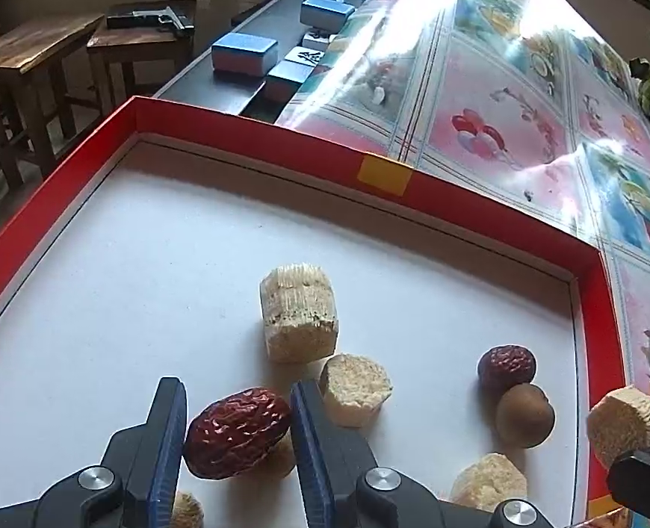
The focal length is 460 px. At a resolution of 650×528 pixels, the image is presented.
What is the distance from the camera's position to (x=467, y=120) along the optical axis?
1.000 feet

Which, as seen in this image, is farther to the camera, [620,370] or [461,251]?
[461,251]

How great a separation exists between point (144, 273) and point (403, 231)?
0.410 ft

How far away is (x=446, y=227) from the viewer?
233 mm

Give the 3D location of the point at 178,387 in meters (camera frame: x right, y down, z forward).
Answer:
(-0.036, 0.031, 0.107)

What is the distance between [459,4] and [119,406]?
424mm

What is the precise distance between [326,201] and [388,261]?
0.044 m

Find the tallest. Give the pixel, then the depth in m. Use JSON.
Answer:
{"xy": [298, 314], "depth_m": 0.151}

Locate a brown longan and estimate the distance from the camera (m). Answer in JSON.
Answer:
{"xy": [524, 414], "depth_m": 0.156}

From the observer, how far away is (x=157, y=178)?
0.707ft

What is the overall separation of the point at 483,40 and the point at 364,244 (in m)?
0.261

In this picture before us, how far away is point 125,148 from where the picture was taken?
0.220 metres

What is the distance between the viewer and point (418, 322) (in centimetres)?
19.5

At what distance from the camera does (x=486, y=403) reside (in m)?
0.177

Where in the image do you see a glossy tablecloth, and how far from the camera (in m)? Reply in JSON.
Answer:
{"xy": [524, 110], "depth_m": 0.337}

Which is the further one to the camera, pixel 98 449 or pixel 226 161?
pixel 226 161

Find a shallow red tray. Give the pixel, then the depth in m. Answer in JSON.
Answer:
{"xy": [241, 137], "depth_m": 0.224}

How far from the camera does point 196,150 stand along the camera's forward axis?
0.230 metres

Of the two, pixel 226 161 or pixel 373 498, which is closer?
pixel 373 498

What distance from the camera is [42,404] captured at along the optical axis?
5.31 inches

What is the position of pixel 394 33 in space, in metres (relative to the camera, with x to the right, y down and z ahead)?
(0.060, -0.178, 0.326)
